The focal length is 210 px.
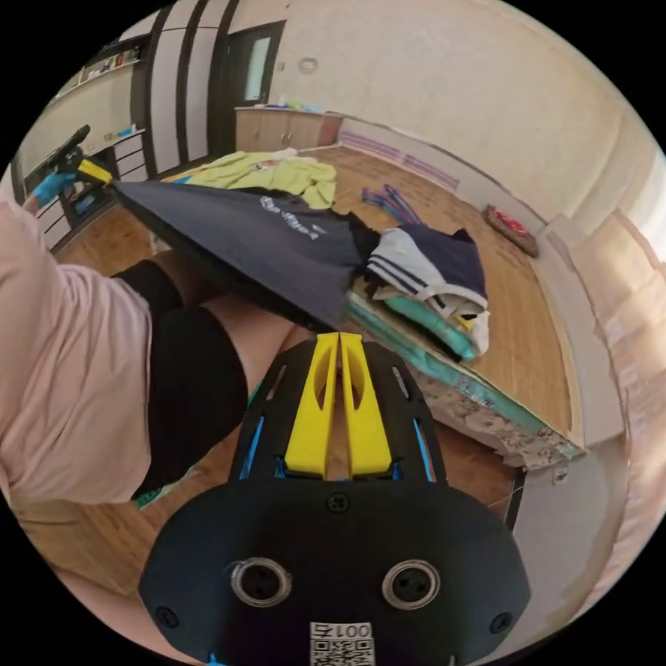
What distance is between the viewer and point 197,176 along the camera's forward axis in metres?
0.739

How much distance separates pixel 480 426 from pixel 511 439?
0.236 meters

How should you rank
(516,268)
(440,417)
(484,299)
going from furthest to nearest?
(516,268) → (440,417) → (484,299)

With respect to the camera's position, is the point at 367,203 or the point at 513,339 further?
the point at 367,203

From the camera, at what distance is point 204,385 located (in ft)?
0.893

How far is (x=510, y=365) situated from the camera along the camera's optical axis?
0.599 metres

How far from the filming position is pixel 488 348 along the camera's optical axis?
61.6 cm

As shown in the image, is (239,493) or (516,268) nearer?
(239,493)

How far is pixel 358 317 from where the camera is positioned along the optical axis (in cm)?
59.5

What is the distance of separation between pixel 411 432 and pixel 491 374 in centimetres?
69.4

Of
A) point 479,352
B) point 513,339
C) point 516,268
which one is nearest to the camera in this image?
point 479,352

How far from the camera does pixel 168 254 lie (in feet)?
1.349

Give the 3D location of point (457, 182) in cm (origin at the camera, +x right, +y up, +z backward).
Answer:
(133.3, 161.6, -169.4)

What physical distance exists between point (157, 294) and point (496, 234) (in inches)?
91.04

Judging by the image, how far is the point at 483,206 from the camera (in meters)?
1.708

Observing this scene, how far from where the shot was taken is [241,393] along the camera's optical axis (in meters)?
0.336

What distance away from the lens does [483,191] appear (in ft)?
5.291

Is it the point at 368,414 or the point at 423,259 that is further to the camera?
the point at 423,259

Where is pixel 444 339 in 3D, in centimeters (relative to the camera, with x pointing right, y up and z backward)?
(30.5, -1.8, -53.3)

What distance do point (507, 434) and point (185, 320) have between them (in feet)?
3.879

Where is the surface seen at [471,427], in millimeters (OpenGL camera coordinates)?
(591, -403, -735)

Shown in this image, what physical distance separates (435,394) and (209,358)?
2.246 feet

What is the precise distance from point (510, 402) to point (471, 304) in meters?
0.429
